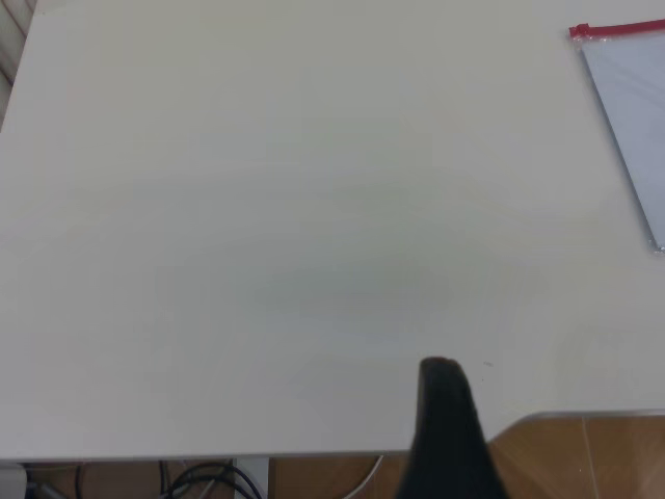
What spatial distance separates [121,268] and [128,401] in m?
0.11

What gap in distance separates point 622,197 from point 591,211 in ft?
0.10

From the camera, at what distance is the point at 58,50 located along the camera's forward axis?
2.009 feet

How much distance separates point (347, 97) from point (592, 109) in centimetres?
21.9

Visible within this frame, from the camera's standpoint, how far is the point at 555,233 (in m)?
0.52

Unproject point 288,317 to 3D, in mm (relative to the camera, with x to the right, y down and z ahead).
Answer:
(-40, 47, 491)

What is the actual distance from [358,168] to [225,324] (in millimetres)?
176

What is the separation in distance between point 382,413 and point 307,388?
0.06m

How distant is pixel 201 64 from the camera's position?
60.1cm

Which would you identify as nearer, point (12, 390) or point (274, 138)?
point (12, 390)

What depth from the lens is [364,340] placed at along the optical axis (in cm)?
48.3

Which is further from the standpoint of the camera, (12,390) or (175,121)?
(175,121)

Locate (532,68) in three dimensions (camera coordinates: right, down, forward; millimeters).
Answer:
(178, -175, 594)

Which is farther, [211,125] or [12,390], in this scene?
[211,125]

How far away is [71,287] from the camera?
1.655ft

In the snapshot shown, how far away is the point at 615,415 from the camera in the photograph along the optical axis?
46.5 cm

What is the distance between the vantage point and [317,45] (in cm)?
60.9

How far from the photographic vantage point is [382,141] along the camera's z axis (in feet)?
1.84

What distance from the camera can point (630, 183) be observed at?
1.770 ft

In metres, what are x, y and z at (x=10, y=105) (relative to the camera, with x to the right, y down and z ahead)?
(-0.299, -0.138, 0.585)

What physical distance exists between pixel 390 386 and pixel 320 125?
243 mm
